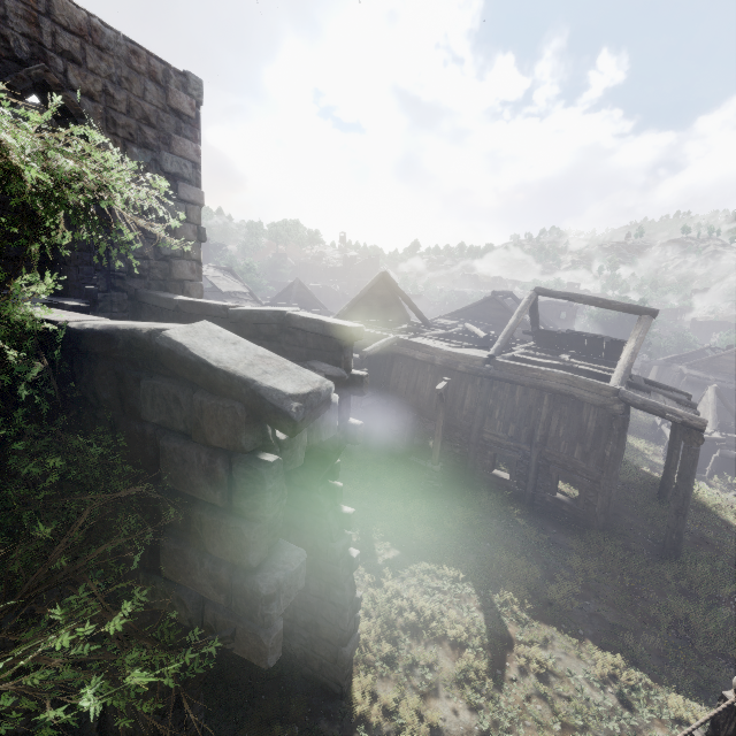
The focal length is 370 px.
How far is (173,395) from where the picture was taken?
2.67 metres

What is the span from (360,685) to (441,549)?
200 inches

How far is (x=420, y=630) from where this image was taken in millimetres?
8914

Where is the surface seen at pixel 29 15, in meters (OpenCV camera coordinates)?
(-4.93, -5.13, 5.35)

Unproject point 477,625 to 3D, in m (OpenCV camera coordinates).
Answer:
(2.73, 6.40, 9.16)

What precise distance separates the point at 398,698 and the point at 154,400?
8072 mm

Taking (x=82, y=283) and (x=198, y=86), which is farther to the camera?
(x=82, y=283)

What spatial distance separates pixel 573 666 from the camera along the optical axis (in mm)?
8367

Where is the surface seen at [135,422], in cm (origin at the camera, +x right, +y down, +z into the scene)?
(-186, 44, 295)

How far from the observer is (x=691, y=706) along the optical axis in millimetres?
7598

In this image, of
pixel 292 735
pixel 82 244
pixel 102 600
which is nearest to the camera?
pixel 102 600

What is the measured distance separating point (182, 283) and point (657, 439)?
39.4 meters

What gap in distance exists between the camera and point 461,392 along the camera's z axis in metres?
16.0

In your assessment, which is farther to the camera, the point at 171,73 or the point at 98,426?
the point at 171,73

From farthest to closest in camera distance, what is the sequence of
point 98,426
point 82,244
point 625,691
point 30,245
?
1. point 82,244
2. point 625,691
3. point 30,245
4. point 98,426

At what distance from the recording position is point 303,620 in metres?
6.98

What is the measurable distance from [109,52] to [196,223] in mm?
3011

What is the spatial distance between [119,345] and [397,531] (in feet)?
37.9

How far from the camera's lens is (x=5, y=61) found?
5.21 meters

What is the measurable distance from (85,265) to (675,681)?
1756cm

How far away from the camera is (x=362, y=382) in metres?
5.99

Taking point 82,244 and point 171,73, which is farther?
point 82,244

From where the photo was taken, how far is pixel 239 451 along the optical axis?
2.46m
